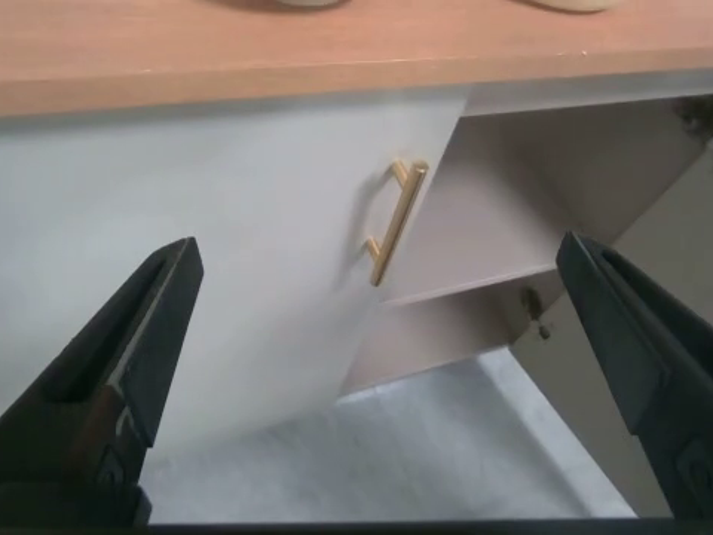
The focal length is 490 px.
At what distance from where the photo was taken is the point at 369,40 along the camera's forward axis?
0.260 m

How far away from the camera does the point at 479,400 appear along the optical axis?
93.4 cm

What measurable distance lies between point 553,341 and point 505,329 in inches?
4.15

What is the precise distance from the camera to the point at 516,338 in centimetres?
89.4

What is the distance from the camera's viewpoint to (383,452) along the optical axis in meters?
0.843

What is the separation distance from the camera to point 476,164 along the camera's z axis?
740 millimetres

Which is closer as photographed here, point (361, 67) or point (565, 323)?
point (361, 67)

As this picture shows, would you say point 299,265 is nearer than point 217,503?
Yes

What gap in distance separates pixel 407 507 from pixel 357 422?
0.161 metres

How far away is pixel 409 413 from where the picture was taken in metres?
0.884

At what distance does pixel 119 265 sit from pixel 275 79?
0.586ft

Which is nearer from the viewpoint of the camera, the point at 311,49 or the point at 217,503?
the point at 311,49

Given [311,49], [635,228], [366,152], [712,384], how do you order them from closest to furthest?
[712,384], [311,49], [366,152], [635,228]

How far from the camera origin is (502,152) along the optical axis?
30.07 inches

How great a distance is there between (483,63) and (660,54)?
14.7 centimetres

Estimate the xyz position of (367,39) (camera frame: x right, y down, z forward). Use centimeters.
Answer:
(0.6, -12.2, 26.0)

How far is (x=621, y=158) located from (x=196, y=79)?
1.967 feet

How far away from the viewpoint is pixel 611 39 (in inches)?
12.76

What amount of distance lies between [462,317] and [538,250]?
0.807ft

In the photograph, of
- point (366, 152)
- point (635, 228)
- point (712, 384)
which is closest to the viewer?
point (712, 384)

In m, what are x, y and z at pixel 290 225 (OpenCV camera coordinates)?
(-0.051, -0.032, 0.371)

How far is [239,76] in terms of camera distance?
23.2 cm

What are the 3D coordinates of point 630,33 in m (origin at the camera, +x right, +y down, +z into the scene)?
(0.188, -0.161, 0.336)
